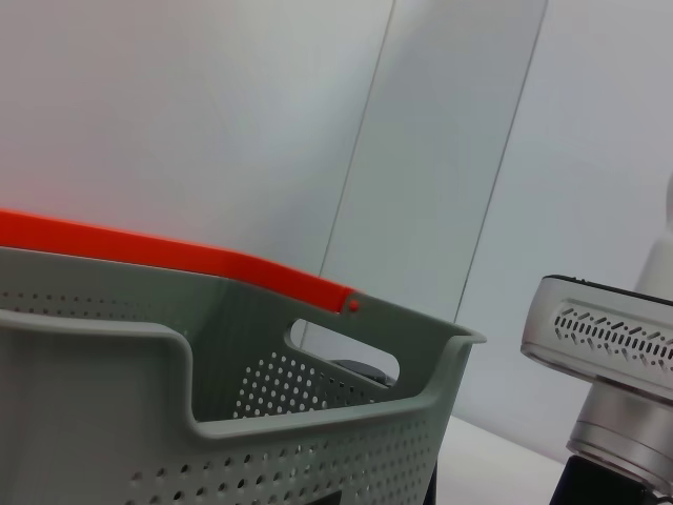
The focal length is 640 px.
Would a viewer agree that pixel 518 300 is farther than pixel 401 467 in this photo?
Yes

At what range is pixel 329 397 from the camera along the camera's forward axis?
0.507 m

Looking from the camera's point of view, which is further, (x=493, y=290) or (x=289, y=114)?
(x=493, y=290)

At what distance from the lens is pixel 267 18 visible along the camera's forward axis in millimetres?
548

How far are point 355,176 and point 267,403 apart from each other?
0.284 meters

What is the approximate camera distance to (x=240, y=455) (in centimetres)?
25.0

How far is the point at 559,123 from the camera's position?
924 millimetres

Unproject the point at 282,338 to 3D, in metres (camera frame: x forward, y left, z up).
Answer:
(0.535, 0.040, -0.068)

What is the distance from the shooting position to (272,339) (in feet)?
1.764

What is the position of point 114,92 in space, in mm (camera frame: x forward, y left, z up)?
(460, 154, 118)

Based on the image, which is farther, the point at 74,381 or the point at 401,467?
the point at 401,467

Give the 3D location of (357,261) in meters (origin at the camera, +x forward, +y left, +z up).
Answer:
(0.748, -0.032, -0.005)

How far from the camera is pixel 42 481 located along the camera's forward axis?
191 millimetres

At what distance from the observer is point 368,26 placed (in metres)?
0.651

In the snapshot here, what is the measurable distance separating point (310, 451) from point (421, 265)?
0.602 meters

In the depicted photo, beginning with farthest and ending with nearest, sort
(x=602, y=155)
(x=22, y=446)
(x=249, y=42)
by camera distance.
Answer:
(x=602, y=155) > (x=249, y=42) > (x=22, y=446)

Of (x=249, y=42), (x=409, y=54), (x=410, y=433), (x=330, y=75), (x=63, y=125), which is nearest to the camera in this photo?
(x=410, y=433)

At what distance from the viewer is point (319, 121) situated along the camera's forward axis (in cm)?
63.4

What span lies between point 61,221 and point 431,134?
1.614 ft

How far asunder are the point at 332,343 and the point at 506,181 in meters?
0.398

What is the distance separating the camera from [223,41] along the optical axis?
1.704ft

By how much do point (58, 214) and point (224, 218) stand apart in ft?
0.507

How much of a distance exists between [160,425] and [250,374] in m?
0.329
